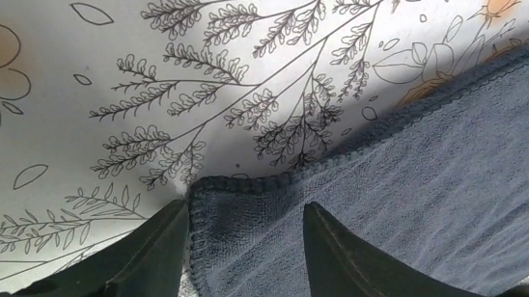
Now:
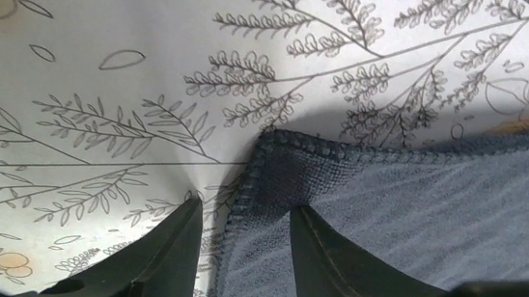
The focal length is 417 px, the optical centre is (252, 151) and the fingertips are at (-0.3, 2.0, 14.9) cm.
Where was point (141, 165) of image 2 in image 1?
[92, 246]
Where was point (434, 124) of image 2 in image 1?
[343, 116]
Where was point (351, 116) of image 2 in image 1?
[259, 139]
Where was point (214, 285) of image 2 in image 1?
out of view
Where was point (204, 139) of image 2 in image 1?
[136, 206]
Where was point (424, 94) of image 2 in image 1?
[317, 97]
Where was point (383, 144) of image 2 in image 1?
[303, 149]
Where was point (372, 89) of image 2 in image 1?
[265, 112]
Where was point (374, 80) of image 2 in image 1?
[262, 104]
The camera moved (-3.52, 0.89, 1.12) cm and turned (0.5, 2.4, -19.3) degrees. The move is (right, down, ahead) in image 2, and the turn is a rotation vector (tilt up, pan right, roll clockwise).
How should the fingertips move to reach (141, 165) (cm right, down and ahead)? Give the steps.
In image 1: (92, 246)
Lens distortion: small
With the camera's turn undone = (92, 246) rotated by (-0.5, -2.4, 19.3) degrees = (48, 189)
Shift in x = 48 - 141 = -93 px
Pixels from centre = 48 - 252 = -204 px
Depth = (focal length * move right - pixels from centre * move ahead) / shift = (417 * (-3.52) - (-204) * 1.12) / (-93) = (-1467.84 - (-228.48)) / (-93) = -1239.36 / (-93) = 13.3 cm
Right of the camera = (x - centre x) * depth / focal length = (141 - 252) * 13.3 / 417 = -3.5 cm
Down from the camera = (y - centre y) * depth / focal length = (165 - 151) * 13.3 / 417 = 0.4 cm
Offset = (right, down, depth) - fingertips = (-3.5, 0.4, 13.3) - (-0.3, 2.0, 14.9) = (-3.2, -1.6, -1.6) cm
Would closing now pinch that exact spot? no
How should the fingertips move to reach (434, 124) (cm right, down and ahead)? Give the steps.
In image 1: (343, 116)
Lens distortion: small
With the camera's turn undone = (343, 116) rotated by (-0.5, -2.4, 19.3) degrees = (331, 149)
Shift in x = 331 - 434 = -103 px
Pixels from centre = 331 - 252 = 79 px
Depth = (focal length * move right - pixels from centre * move ahead) / shift = (417 * (-3.52) - 79 * 1.12) / (-103) = (-1467.84 - 88.48) / (-103) = -1556.32 / (-103) = 15.1 cm
Right of the camera = (x - centre x) * depth / focal length = (434 - 252) * 15.1 / 417 = 6.6 cm
Down from the camera = (y - centre y) * depth / focal length = (124 - 151) * 15.1 / 417 = -1.0 cm
Offset = (right, down, depth) - fingertips = (6.6, -1.0, 15.1) - (-0.3, 2.0, 14.9) = (6.9, -3.0, 0.2) cm
Would closing now pinch that exact spot? no
